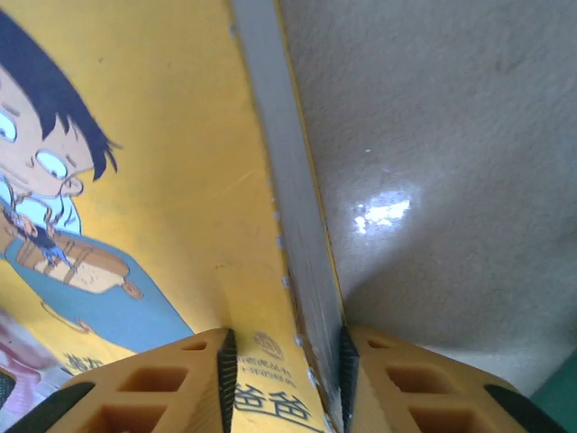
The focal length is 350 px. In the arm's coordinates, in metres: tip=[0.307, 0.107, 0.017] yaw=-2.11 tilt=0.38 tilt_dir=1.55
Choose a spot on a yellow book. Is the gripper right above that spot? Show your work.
Yellow book: at (161, 180)
Spot straight below the gripper: (293, 349)
Gap right in the image ≈ -0.026 m
Gap up in the image ≈ 0.049 m
Image right, in the arm's axes = (cos(yaw), sin(yaw)) = (cos(-2.11), sin(-2.11)) = (-0.513, -0.858)
Image up, in the arm's axes = (-sin(yaw), cos(yaw)) = (0.858, -0.513)
Move = gap right × image right + gap up × image up = -0.026 × (-0.513, -0.858) + 0.049 × (0.858, -0.513) = (0.055, -0.003) m
Target = tip + move = (0.307, 0.107) + (0.055, -0.003) = (0.362, 0.104) m
Distance to move = √(0.055² + (-0.003)²) = 0.055 m
Lined up (within 0.02 m)? 0.055 ≥ 0.02, so no
